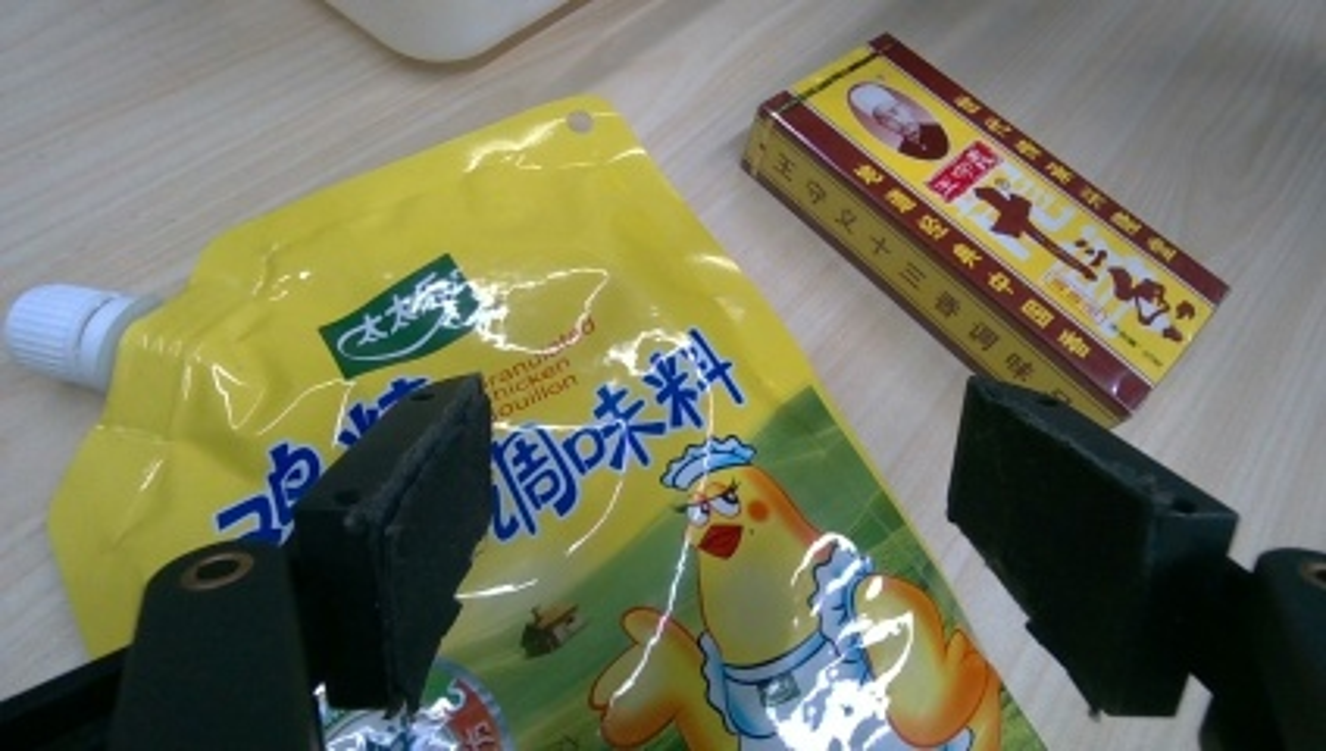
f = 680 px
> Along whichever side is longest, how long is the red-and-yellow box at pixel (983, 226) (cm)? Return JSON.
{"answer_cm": 11.9}
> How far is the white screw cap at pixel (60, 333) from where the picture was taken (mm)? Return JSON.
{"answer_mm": 133}
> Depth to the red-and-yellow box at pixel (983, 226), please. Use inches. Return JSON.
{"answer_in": 6.8}
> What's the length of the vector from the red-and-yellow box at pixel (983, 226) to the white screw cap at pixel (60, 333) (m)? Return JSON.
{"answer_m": 0.208}
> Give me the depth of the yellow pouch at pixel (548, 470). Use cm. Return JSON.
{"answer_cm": 13.4}
